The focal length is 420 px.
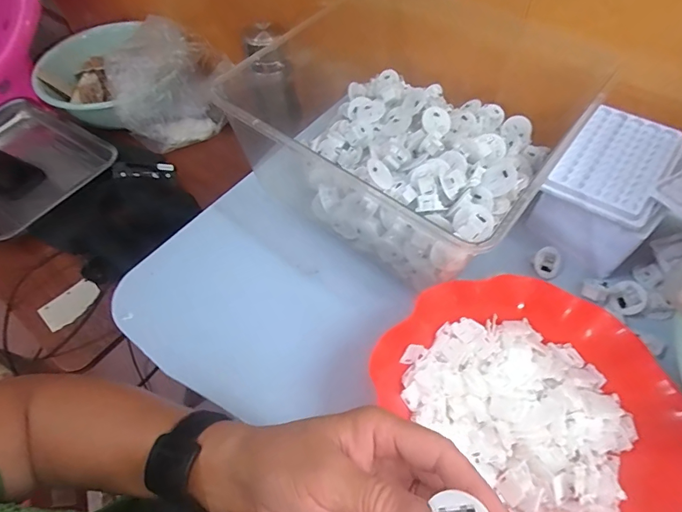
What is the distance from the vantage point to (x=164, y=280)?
1.458 feet

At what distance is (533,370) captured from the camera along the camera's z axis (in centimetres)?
35.7

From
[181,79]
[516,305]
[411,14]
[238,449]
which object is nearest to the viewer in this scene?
[238,449]

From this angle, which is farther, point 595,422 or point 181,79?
point 181,79

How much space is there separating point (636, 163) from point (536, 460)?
0.292m

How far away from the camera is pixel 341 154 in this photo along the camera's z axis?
0.476 metres

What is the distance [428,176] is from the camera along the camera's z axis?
388mm

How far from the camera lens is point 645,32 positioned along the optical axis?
42.5 centimetres

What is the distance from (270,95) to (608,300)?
21.95 inches

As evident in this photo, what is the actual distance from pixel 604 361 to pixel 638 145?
21.9 cm

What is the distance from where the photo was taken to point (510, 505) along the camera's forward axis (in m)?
0.325

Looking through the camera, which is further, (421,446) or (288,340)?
(288,340)

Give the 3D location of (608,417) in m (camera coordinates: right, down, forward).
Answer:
(0.207, 0.126, 0.331)

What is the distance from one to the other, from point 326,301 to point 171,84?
57.9 cm

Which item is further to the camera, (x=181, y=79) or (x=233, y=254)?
(x=181, y=79)

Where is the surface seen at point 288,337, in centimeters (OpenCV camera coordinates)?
(-5.6, 8.6, 44.1)

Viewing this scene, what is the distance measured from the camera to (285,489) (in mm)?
209

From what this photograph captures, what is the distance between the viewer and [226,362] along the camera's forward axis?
0.428 meters

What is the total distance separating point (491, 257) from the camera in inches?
19.84

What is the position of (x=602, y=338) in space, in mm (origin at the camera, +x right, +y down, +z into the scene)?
(216, 68, 353)

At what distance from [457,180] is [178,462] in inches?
12.09

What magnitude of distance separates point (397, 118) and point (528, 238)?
0.201 metres

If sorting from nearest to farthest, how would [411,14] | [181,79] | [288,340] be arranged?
[288,340] → [411,14] → [181,79]
